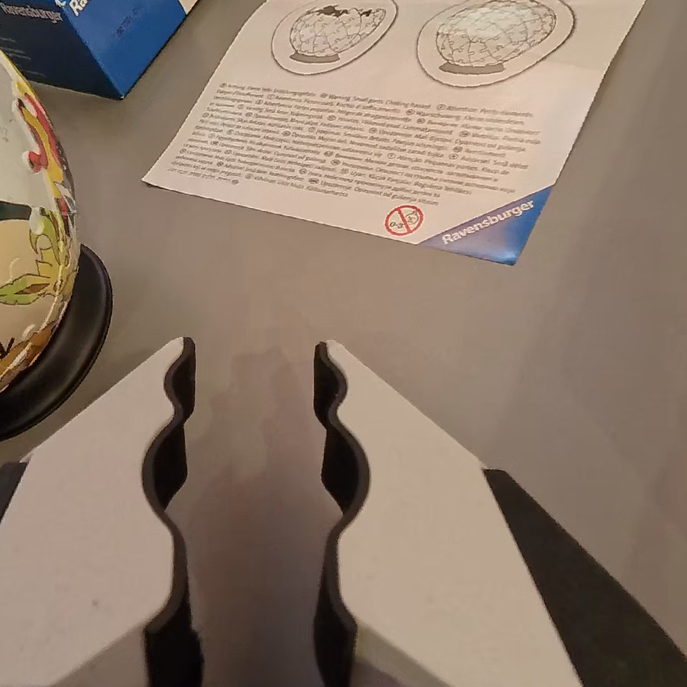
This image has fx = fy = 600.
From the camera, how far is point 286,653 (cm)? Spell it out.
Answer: Fourteen centimetres
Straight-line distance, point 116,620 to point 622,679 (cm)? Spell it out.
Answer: Six centimetres
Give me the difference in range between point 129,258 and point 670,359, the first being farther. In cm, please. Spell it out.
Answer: Six centimetres
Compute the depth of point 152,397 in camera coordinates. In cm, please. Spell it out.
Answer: Eleven centimetres
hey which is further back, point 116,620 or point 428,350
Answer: Point 428,350
